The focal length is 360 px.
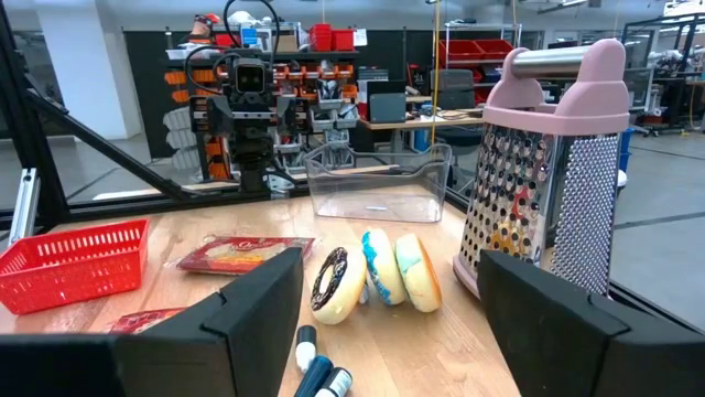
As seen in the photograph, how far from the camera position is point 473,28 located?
452.7 cm

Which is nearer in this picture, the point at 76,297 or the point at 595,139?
the point at 595,139

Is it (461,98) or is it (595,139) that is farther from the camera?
(461,98)

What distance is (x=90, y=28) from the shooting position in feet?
13.384

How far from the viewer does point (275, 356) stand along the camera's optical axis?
8.3 cm

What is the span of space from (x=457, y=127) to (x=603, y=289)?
2742mm

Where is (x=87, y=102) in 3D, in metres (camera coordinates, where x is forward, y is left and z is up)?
(4.287, 3.246, 1.196)

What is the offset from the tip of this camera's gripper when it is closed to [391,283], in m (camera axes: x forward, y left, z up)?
(0.245, -0.026, -0.064)

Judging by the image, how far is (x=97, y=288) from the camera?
1.366ft

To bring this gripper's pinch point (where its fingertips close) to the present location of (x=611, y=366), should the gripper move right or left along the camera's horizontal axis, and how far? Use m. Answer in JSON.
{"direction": "right", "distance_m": 0.031}

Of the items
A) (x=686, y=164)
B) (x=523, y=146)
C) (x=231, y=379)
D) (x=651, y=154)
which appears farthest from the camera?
(x=651, y=154)

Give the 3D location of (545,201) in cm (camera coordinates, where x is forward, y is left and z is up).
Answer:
(29.8, -16.0, -0.1)

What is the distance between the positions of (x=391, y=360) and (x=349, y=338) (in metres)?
0.048

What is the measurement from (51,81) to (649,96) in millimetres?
7593

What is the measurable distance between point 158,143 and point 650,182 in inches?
195.38

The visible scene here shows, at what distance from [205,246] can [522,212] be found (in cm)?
41.6

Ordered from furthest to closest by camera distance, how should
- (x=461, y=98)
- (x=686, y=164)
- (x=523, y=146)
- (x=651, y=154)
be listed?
1. (x=651, y=154)
2. (x=686, y=164)
3. (x=461, y=98)
4. (x=523, y=146)

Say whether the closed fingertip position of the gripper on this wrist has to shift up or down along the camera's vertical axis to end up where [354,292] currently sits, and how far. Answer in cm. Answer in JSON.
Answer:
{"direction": "down", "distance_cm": 6.8}

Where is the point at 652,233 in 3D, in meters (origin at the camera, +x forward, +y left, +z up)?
(2.366, -1.996, -0.218)

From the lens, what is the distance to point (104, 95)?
14.122ft

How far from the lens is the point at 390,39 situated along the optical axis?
4.225 m

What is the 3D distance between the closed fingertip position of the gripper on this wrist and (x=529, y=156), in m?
0.246

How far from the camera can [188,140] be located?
2.545 m

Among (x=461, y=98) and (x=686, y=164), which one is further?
(x=686, y=164)

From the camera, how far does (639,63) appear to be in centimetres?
482.2

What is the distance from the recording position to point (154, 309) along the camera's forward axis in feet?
1.313

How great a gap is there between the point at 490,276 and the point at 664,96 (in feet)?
21.274
